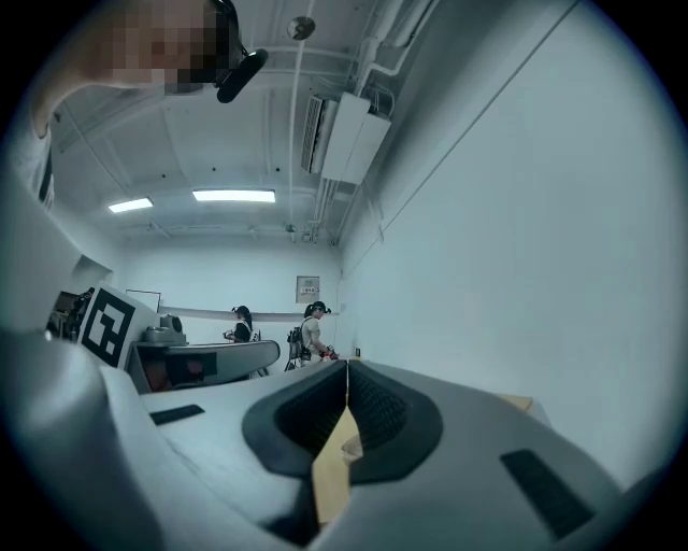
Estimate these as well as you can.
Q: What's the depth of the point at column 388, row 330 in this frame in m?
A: It's roughly 1.56 m from the lens.
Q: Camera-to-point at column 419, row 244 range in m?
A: That's 1.18 m.
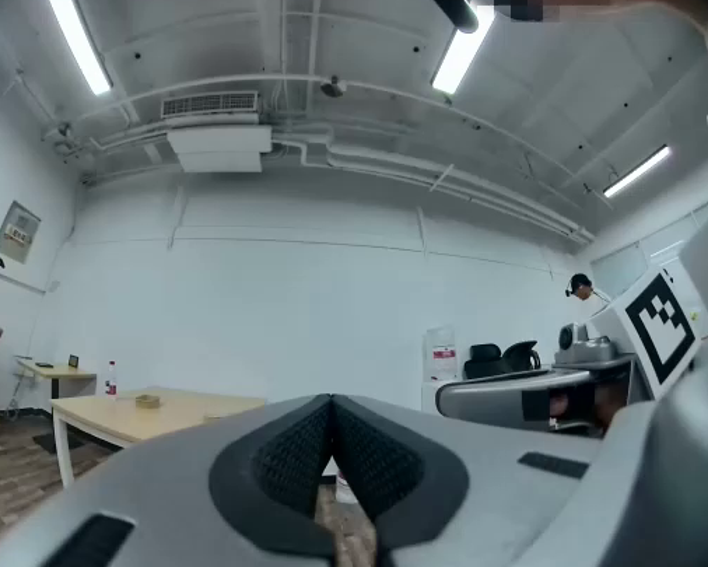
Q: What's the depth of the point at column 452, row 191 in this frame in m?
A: It's roughly 2.24 m from the lens.
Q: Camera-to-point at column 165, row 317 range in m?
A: That's 1.45 m.
